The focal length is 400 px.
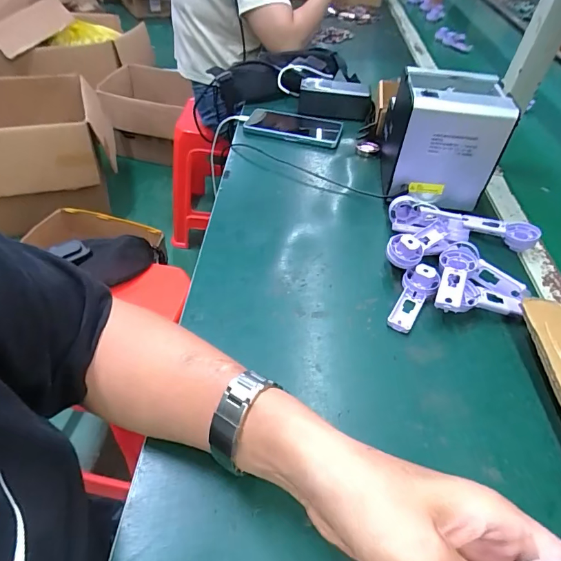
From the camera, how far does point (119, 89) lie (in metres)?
1.830

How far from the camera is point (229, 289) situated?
0.451 m

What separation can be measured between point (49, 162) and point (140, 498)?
4.313 ft

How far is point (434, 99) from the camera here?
1.654 ft

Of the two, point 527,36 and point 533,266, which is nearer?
point 533,266

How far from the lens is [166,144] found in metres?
1.724

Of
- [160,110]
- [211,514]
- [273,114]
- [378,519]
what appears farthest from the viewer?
[160,110]

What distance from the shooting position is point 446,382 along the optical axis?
38.7 centimetres

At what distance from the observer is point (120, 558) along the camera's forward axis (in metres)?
0.272

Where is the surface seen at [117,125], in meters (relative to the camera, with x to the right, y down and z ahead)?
(-0.702, -0.666, 1.735)

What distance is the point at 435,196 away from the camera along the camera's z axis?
577 millimetres

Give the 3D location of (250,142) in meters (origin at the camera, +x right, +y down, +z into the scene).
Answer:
(-0.050, -0.232, 0.677)

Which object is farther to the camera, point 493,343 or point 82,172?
point 82,172

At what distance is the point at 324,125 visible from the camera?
2.578 ft

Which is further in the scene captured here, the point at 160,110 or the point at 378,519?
the point at 160,110

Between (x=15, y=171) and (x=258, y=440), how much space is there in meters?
1.431

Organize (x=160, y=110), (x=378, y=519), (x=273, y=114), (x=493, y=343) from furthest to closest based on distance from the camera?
1. (x=160, y=110)
2. (x=273, y=114)
3. (x=493, y=343)
4. (x=378, y=519)

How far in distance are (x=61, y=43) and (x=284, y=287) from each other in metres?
1.841

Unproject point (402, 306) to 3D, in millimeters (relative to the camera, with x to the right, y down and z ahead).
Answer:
(136, 29, 450)

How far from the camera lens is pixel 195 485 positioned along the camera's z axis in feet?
1.012

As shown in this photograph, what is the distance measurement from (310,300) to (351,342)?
0.218 ft

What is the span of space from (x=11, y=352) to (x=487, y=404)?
38.0 centimetres

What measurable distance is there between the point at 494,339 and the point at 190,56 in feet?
3.453
